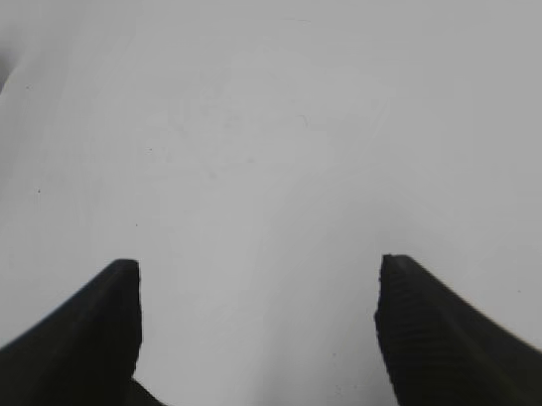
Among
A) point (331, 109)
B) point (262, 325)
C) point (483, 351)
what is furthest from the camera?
point (331, 109)

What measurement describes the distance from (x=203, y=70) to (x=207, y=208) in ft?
0.603

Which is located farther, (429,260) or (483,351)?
(429,260)

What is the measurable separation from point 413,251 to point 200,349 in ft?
0.595

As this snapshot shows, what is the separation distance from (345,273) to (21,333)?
0.248 metres

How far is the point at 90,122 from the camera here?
491 mm

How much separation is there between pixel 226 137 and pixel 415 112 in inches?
7.31

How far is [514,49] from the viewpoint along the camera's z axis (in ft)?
1.712

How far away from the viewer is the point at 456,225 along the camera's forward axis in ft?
1.320

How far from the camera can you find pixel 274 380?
33.9cm

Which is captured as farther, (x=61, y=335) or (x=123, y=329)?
(x=123, y=329)

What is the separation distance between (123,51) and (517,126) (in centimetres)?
42.3

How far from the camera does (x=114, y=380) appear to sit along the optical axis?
10.3cm

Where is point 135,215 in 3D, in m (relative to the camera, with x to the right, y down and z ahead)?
(-0.118, 0.011, 0.423)

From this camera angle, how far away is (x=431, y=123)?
0.467m

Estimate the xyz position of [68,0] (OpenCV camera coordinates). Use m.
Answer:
(-0.258, -0.259, 0.618)

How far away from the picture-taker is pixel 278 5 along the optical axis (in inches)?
23.23

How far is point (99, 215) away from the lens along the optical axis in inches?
16.73

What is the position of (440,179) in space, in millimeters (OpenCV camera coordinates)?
(148, -21, 430)

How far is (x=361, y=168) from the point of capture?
44.1 cm

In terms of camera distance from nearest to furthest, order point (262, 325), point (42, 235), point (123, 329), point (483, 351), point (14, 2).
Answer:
point (483, 351) → point (123, 329) → point (262, 325) → point (42, 235) → point (14, 2)

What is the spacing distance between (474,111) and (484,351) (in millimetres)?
442

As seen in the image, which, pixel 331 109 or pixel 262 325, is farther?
pixel 331 109
